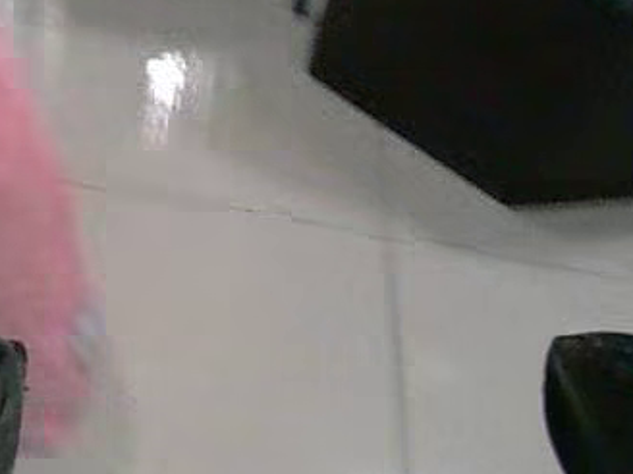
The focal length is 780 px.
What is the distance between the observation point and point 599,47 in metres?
0.889

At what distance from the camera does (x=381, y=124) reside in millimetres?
1102

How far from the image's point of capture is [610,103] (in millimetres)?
935

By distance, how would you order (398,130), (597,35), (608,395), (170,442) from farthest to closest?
(398,130)
(597,35)
(170,442)
(608,395)

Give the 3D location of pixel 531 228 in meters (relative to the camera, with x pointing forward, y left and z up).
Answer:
(1.018, -0.264, 0.008)

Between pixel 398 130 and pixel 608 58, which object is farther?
pixel 398 130

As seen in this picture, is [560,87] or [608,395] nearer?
[608,395]

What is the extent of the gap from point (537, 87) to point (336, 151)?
0.827 ft

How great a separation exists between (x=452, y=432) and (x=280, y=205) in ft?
1.091

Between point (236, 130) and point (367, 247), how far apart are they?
0.241m

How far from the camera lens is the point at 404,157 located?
3.495 ft

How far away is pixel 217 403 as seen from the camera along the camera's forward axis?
76.5 cm

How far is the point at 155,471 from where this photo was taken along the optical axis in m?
0.699

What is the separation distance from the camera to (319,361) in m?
0.825

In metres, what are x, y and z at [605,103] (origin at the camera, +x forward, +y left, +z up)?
(0.931, -0.317, 0.146)

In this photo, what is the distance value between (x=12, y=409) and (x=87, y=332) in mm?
612

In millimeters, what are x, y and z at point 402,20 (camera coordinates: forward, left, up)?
(1011, -102, 264)

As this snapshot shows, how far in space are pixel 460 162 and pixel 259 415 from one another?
0.455 m

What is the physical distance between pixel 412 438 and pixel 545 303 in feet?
0.827

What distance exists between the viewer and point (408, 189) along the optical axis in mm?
1020

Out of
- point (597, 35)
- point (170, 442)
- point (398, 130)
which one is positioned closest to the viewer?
point (170, 442)

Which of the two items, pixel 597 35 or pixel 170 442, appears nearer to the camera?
pixel 170 442

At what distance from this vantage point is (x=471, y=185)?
1.051 m
